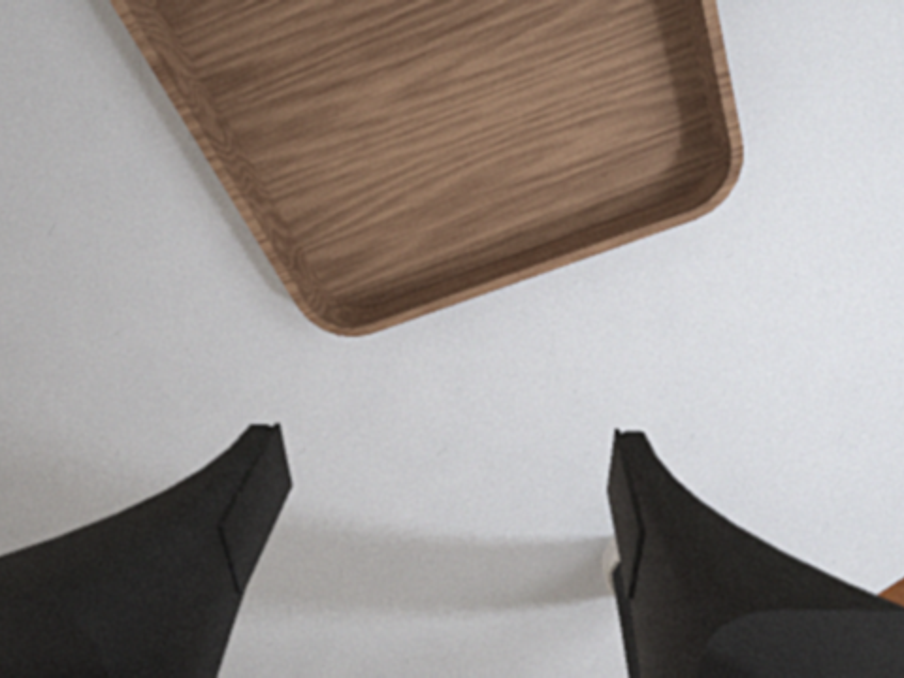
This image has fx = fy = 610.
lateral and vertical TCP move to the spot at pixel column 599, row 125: right: 67 millimetres, up: 5 millimetres
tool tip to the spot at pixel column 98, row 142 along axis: 317 millimetres
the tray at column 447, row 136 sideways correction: left: 30 millimetres
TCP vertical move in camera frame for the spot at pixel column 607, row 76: up
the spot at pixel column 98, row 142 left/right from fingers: left: 256 millimetres
